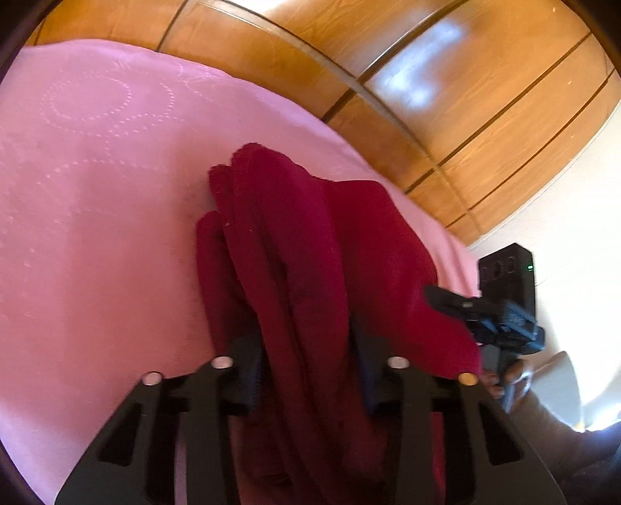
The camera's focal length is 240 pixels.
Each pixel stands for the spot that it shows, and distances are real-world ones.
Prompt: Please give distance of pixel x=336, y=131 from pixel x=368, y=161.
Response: 129mm

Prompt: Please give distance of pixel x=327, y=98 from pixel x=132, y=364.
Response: 513mm

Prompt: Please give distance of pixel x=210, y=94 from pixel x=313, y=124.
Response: 219mm

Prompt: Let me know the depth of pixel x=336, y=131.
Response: 481mm

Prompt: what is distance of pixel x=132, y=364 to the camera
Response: 74mm

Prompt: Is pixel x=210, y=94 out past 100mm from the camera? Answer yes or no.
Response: yes

